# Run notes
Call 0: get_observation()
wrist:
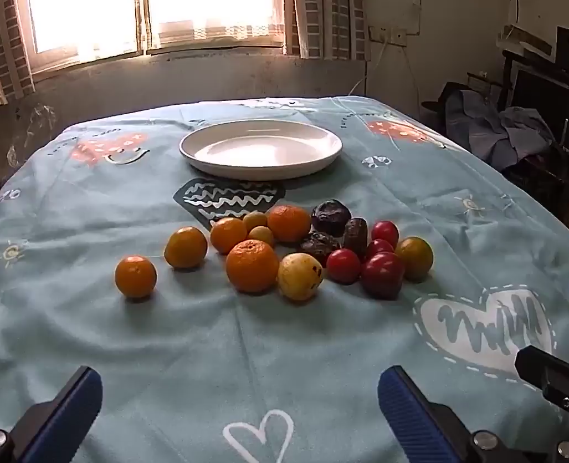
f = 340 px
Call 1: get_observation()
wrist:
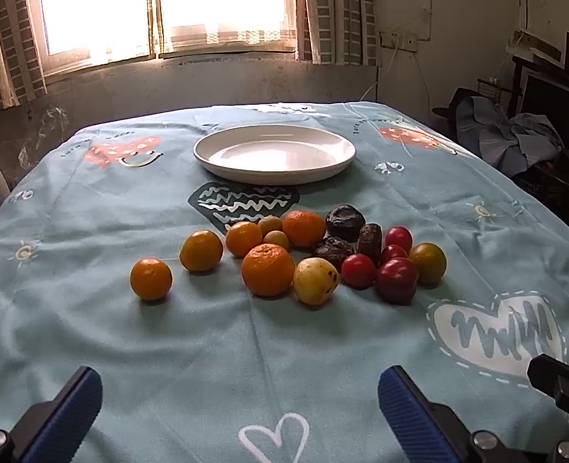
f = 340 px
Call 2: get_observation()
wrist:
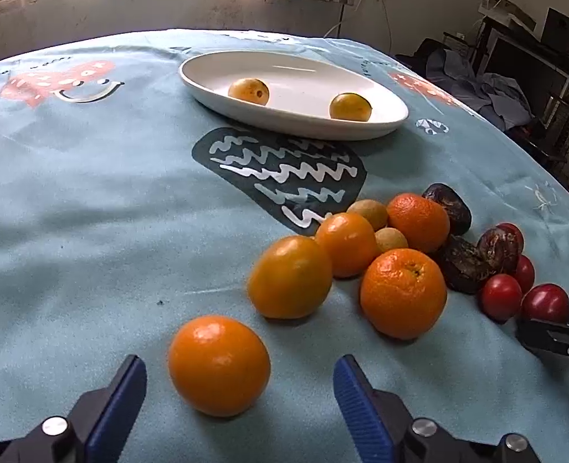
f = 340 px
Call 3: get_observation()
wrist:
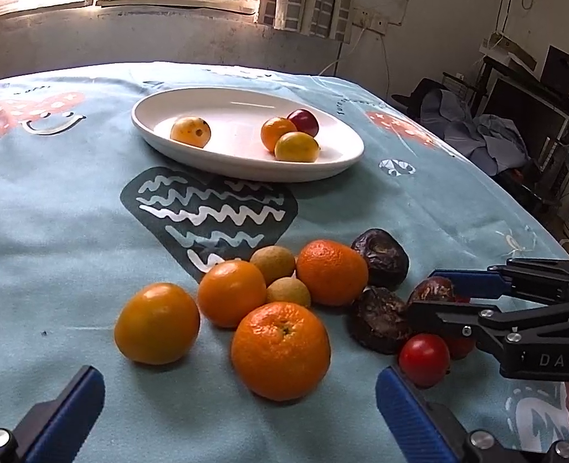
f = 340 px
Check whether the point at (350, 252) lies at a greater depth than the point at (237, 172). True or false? False.
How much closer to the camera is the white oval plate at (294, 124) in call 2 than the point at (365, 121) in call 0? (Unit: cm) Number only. 44.5
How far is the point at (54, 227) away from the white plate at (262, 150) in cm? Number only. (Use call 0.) 34.5
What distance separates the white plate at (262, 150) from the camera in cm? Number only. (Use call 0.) 55.9
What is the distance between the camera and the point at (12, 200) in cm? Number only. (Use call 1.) 41.8
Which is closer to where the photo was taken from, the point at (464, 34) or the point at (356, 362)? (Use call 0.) point at (356, 362)
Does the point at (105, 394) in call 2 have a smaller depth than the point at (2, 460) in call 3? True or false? False.
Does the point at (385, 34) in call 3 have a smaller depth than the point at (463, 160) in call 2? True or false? False.
